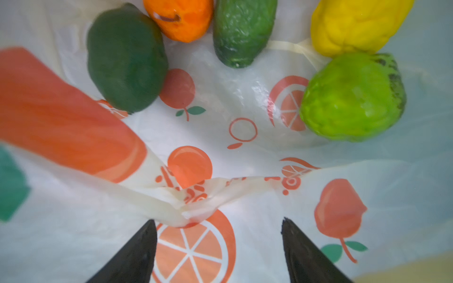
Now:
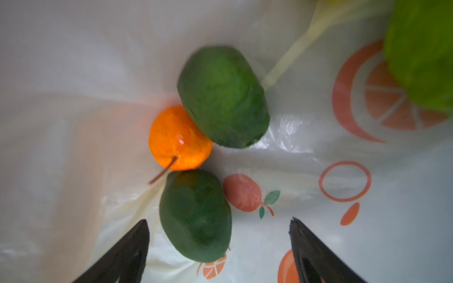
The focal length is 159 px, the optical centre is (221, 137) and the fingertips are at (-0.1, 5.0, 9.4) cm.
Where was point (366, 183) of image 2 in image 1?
[253, 136]
